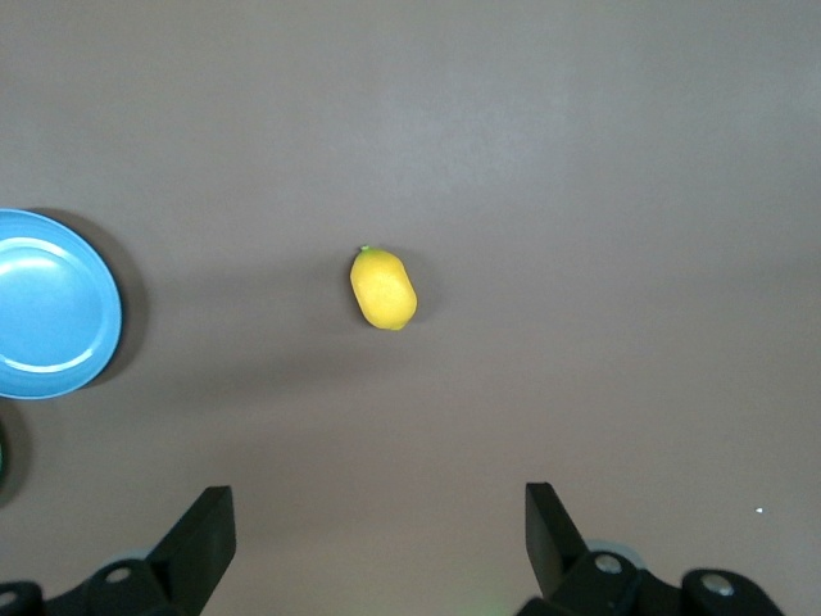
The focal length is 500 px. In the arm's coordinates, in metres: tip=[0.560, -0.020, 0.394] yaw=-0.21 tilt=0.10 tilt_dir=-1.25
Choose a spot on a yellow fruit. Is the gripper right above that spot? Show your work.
Yellow fruit: pixel (382, 289)
Where the gripper would land: (382, 303)
Gap right in the picture ≈ 0.000 m
Gap up in the picture ≈ 0.014 m
Picture right, in the arm's axes = (cos(yaw), sin(yaw)) = (cos(-0.21), sin(-0.21)) = (0.978, -0.208)
Picture up, in the arm's axes = (-sin(yaw), cos(yaw)) = (0.208, 0.978)
Move = gap right × picture right + gap up × picture up = 0.000 × (0.978, -0.208) + 0.014 × (0.208, 0.978) = (0.003, 0.014) m
Goal = tip + move = (0.560, -0.020) + (0.003, 0.014) = (0.563, -0.006) m
Distance to move = √(0.003² + 0.014²) = 0.014 m
Lined up (within 0.02 m)? 0.014 < 0.02, so yes
